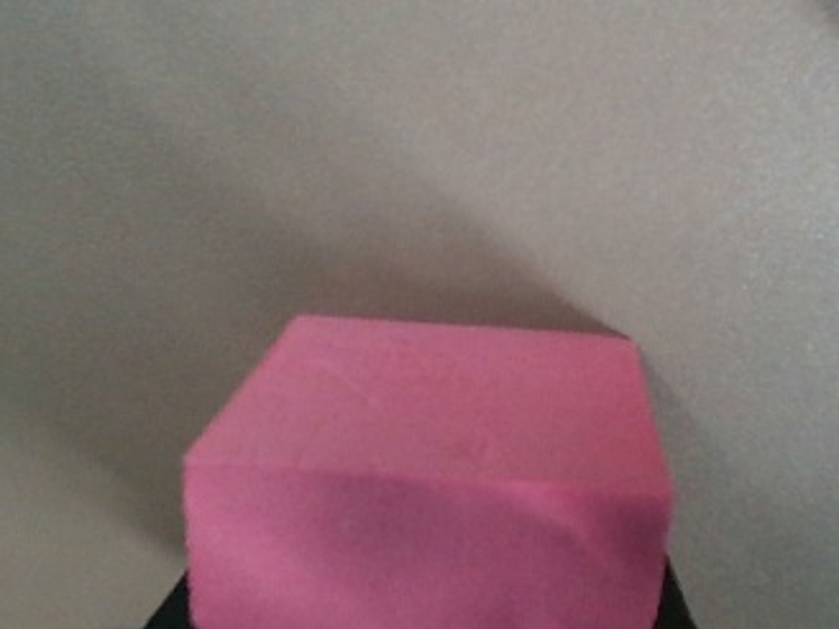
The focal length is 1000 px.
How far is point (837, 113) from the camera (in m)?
0.163
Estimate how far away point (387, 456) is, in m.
0.121
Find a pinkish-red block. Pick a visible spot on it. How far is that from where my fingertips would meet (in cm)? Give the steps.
Where the fingertips would meet: pixel (436, 613), depth ≈ 16.4 cm
Pinkish-red block: pixel (431, 507), depth ≈ 11.8 cm
Forward = object depth - fingertip depth = 11.8 - 16.4 = -4.6 cm
Right of the fingertips ≈ 0.2 cm
Down from the fingertips ≈ -3.0 cm
Total distance = √(forward² + right² + down²) = √((-4.6)² + 0.2² + (-3.0)²) = 5.5 cm
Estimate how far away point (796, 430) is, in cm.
17.7
